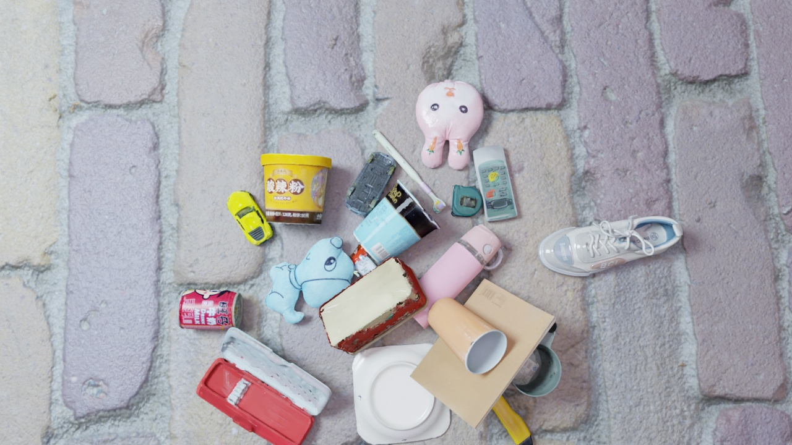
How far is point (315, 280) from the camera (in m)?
0.95
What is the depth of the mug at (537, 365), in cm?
93.9
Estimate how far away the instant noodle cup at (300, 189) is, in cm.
96.1
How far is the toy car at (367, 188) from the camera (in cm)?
100.2
